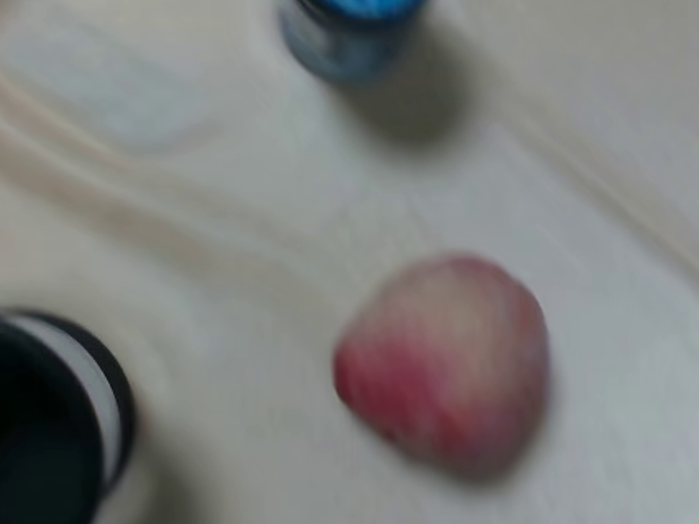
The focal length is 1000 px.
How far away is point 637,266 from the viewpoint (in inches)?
14.89

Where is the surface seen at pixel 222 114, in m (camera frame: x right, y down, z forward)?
(-0.046, -0.054, 0.365)

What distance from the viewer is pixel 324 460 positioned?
367mm

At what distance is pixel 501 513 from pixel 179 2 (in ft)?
0.73

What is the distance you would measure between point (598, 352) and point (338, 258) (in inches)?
4.08

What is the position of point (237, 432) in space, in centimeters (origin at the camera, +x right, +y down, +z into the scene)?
(-4.1, 6.3, 36.4)

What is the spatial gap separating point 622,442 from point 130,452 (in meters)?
0.18

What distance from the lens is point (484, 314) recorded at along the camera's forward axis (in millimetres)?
321

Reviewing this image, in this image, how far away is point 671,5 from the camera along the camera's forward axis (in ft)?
1.25

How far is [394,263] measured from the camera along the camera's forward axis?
1.212ft

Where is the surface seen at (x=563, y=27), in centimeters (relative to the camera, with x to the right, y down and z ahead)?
(7.9, -8.6, 37.6)

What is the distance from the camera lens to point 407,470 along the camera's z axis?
369 mm

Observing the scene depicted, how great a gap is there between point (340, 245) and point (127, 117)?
9.0cm

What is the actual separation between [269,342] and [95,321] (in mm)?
63

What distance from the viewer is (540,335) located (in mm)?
323

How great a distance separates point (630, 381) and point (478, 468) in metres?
0.07

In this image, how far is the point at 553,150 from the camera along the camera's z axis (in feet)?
1.23

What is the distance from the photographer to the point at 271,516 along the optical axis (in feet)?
1.20
